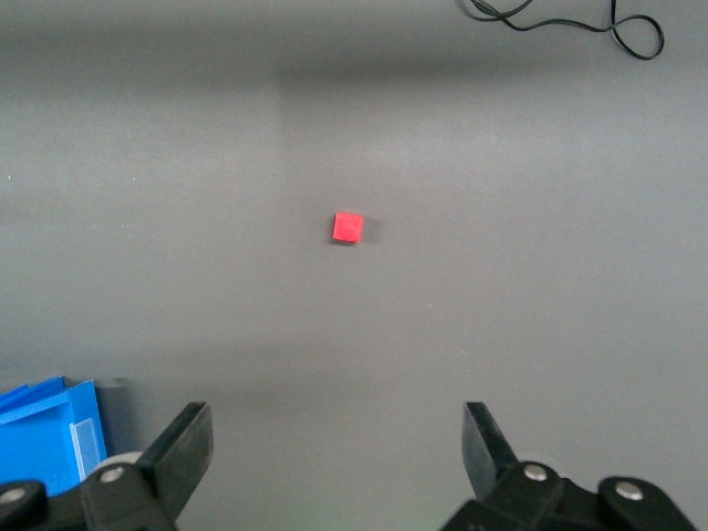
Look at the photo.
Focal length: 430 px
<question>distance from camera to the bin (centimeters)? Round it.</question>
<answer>around 62 centimetres</answer>
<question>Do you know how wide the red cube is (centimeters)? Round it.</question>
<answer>around 4 centimetres</answer>
